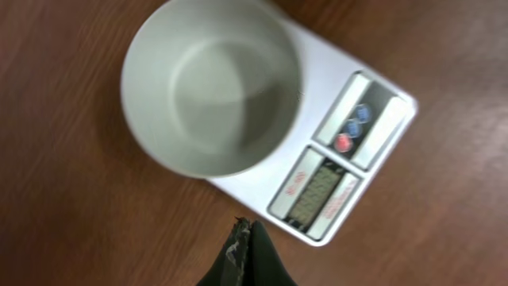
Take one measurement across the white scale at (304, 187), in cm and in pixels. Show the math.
Actual span ≈ 15.3 cm
Opposite edges: (260, 214), (354, 59)
Span in pixels = √((354 − 260)² + (214 − 59)²) = 181 px
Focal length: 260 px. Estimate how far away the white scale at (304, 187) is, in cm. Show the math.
Distance = focal length × actual span ÷ span in pixels = 260 × 15.3 ÷ 181 = 22.0 cm
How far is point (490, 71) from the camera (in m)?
0.220
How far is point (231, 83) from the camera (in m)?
0.206
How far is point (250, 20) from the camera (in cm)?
17.8
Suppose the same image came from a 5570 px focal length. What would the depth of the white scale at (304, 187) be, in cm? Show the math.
Distance = focal length × actual span ÷ span in pixels = 5570 × 15.3 ÷ 181 = 470.8 cm
